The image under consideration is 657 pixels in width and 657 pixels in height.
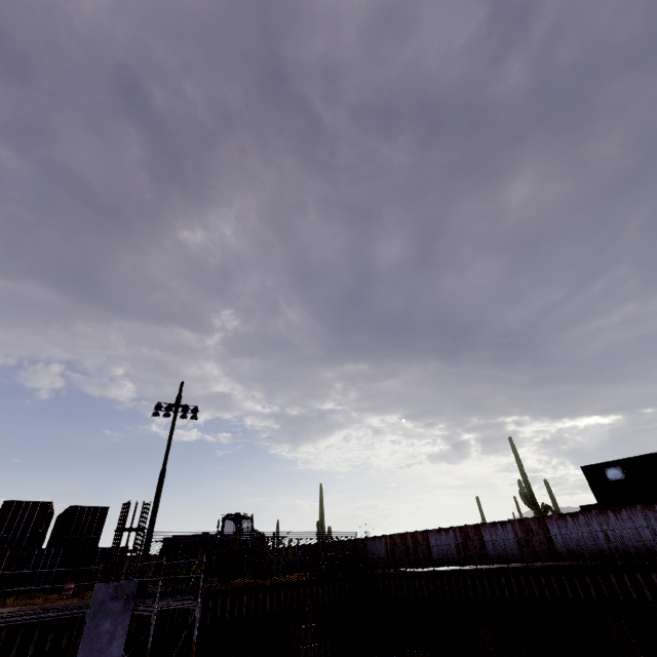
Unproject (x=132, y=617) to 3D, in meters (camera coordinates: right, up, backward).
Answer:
(-8.61, -12.72, -14.46)

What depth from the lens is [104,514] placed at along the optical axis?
944 inches

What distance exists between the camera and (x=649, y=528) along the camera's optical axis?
53.3ft

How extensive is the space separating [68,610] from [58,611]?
1.05 feet

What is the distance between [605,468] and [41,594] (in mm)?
34166

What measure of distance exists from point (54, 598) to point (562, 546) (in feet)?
87.2

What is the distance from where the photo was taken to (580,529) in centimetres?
1803

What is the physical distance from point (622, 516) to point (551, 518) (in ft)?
10.9

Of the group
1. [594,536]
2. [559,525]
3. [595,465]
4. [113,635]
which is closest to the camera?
[113,635]

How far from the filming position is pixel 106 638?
241 inches

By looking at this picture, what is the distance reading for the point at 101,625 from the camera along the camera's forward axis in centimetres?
616

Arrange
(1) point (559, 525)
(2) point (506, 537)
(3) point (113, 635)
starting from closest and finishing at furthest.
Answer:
(3) point (113, 635) → (1) point (559, 525) → (2) point (506, 537)

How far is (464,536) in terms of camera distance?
2202 centimetres

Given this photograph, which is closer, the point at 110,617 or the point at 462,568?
the point at 110,617

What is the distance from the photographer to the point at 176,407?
21.1 m

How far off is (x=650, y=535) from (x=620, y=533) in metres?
1.15

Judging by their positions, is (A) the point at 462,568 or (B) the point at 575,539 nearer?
(B) the point at 575,539

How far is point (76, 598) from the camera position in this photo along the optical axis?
17.8 metres

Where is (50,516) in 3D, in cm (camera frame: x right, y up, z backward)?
(-1996, -1354, -2361)

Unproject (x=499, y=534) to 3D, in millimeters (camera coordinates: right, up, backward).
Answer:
(10740, -12933, -20641)

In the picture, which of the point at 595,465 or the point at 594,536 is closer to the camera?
the point at 594,536

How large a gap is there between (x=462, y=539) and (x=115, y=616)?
72.9ft

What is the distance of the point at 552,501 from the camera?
26719mm
